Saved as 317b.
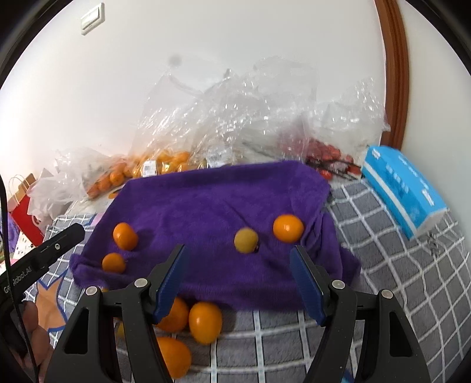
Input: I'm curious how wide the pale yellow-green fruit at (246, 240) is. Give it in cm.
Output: 2.6 cm
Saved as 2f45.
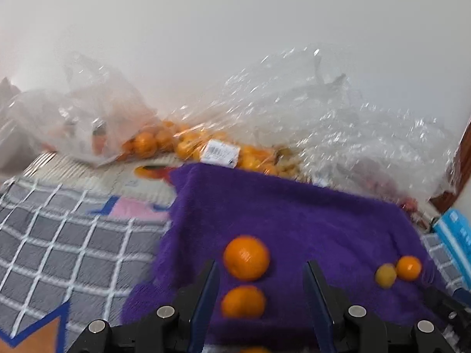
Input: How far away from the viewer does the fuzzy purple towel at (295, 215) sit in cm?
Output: 31.2 cm
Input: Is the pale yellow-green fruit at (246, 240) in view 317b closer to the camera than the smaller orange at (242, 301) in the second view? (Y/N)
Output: N
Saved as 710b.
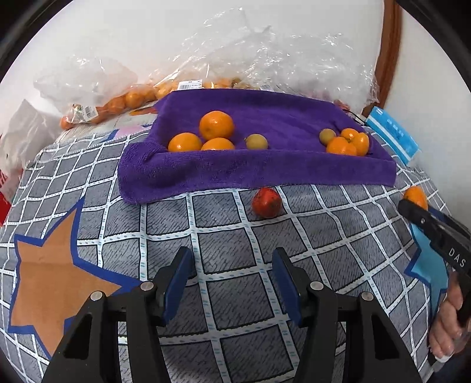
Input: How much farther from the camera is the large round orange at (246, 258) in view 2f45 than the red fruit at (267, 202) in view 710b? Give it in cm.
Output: 6.0 cm
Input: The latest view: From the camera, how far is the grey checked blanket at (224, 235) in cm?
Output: 13.2 cm
